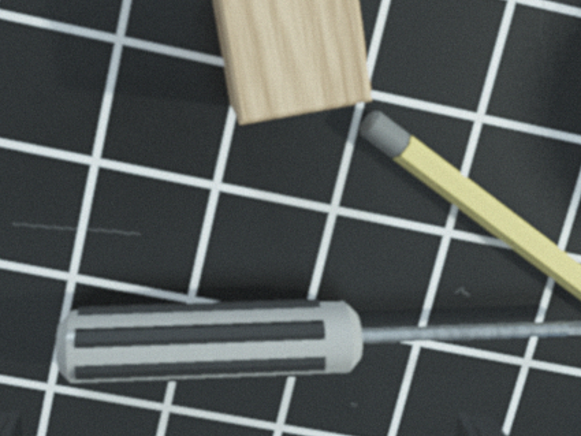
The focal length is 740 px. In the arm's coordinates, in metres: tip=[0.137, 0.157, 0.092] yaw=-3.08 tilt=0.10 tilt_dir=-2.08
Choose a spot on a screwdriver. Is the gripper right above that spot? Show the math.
Screwdriver: pixel (244, 341)
Where the gripper would land: (215, 256)
Offset right in the picture ≈ 0.006 m
Offset up in the picture ≈ -0.015 m
Picture right, in the arm's axes = (cos(yaw), sin(yaw)) = (cos(-3.08), sin(-3.08)) = (-0.998, -0.062)
Picture up, in the arm's axes = (-sin(yaw), cos(yaw)) = (0.062, -0.998)
Move = offset right × picture right + offset up × picture up = 0.006 × (-0.998, -0.062) + (-0.015) × (0.062, -0.998) = (-0.007, 0.015) m
Goal = tip + move = (0.137, 0.157) + (-0.007, 0.015) = (0.130, 0.172) m
Length of the move = √((-0.007)² + 0.015²) = 0.017 m
Lined up (within 0.02 m)? 0.017 < 0.02, so yes
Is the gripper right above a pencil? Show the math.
Pencil: pixel (522, 238)
Where the gripper would land: (215, 256)
Offset right in the picture ≈ 0.082 m
Offset up in the picture ≈ 0.006 m
Picture right, in the arm's axes = (cos(yaw), sin(yaw)) = (cos(-3.08), sin(-3.08)) = (-0.998, -0.062)
Picture up, in the arm's axes = (-sin(yaw), cos(yaw)) = (0.062, -0.998)
Move = offset right × picture right + offset up × picture up = 0.082 × (-0.998, -0.062) + 0.006 × (0.062, -0.998) = (-0.081, -0.011) m
Goal = tip + move = (0.137, 0.157) + (-0.081, -0.011) = (0.056, 0.146) m
Length of the move = √((-0.081)² + (-0.011)²) = 0.082 m
Lined up (within 0.02 m)? 0.082 ≥ 0.02, so no
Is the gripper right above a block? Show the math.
Block: pixel (293, 44)
Where the gripper would land: (215, 256)
Offset right in the picture ≈ 0.016 m
Offset up in the picture ≈ 0.059 m
Picture right, in the arm's axes = (cos(yaw), sin(yaw)) = (cos(-3.08), sin(-3.08)) = (-0.998, -0.062)
Picture up, in the arm's axes = (-sin(yaw), cos(yaw)) = (0.062, -0.998)
Move = offset right × picture right + offset up × picture up = 0.016 × (-0.998, -0.062) + 0.059 × (0.062, -0.998) = (-0.012, -0.060) m
Goal = tip + move = (0.137, 0.157) + (-0.012, -0.060) = (0.125, 0.097) m
Length of the move = √((-0.012)² + (-0.060)²) = 0.061 m
Lined up (within 0.02 m)? 0.061 ≥ 0.02, so no
